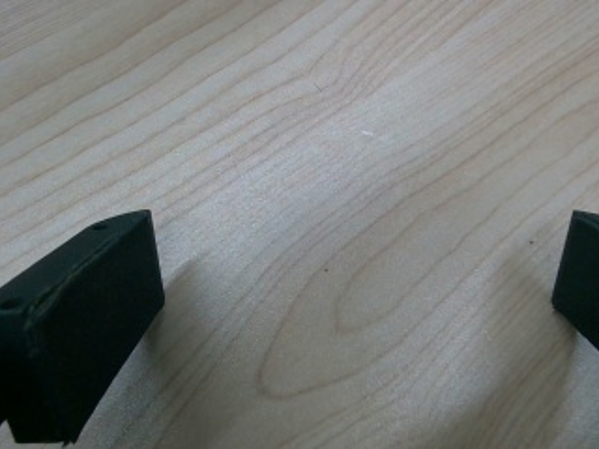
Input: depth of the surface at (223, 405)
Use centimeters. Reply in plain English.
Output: From where the picture was taken, the surface at (223, 405) is about 8.4 cm away.
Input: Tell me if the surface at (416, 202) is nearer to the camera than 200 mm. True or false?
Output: True
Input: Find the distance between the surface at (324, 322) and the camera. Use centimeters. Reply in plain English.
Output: The camera sees the surface at (324, 322) at a depth of 8.9 cm.
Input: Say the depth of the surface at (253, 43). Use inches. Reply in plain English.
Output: The distance between the lens and the surface at (253, 43) is 4.9 in.
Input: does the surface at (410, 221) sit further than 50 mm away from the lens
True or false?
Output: True
